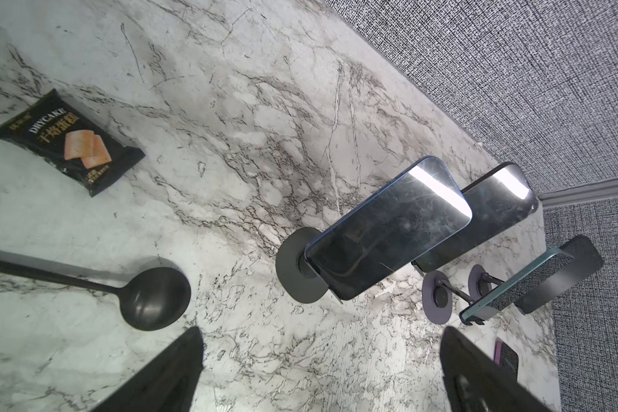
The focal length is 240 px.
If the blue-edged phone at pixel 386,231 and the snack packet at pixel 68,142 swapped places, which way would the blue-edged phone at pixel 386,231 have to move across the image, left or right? Left.
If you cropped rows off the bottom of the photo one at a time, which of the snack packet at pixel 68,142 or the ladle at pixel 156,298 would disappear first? The ladle.
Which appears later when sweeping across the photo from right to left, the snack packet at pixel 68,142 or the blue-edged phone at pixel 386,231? The snack packet.
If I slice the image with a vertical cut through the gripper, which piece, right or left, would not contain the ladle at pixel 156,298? Right.
